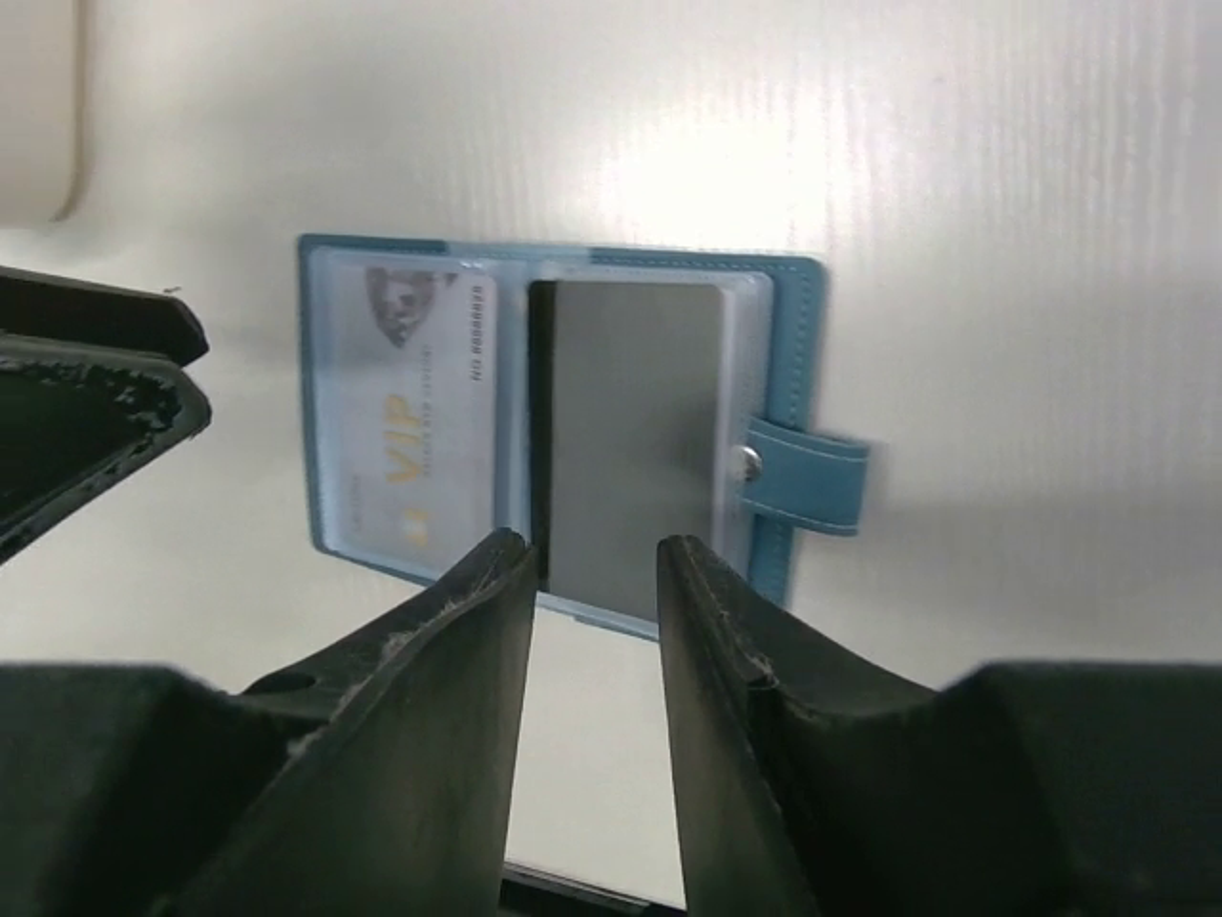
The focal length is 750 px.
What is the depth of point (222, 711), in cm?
3.4
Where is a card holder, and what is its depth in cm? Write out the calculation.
Location: (600, 402)
Edges: (572, 614), (588, 249)
Size in the image = sqrt((588 - 572)**2 + (614 - 249)**2) = 365 px
True size ~ 9.7 cm
Distance = focal length * true size / size in the image = 750 * 9.7 / 365 = 19.9 cm
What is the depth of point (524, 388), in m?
0.200
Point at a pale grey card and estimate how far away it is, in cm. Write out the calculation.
Location: (638, 344)
Edges: (627, 611), (640, 283)
Size in the image = sqrt((640 - 627)**2 + (611 - 283)**2) = 328 px
True size ~ 8.4 cm
Distance = focal length * true size / size in the image = 750 * 8.4 / 328 = 19.2 cm
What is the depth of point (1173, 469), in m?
0.152
